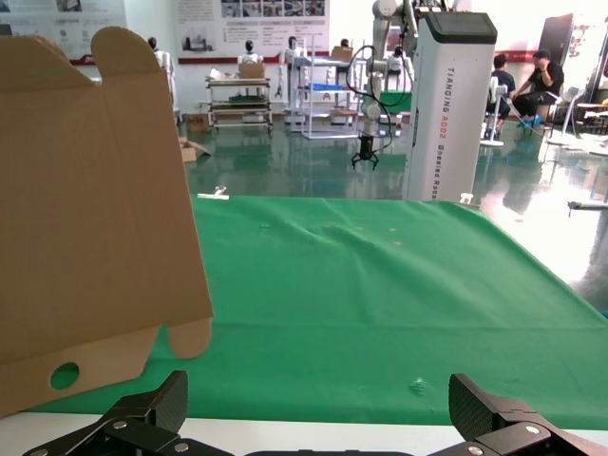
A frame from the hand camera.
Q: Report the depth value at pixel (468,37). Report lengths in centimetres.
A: 118.9
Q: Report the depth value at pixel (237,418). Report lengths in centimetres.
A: 30.3
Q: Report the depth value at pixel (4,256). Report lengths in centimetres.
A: 29.7
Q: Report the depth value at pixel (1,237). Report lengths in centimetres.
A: 29.2
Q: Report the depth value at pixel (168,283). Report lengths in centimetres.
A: 33.5
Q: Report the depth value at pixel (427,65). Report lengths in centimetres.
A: 127.2
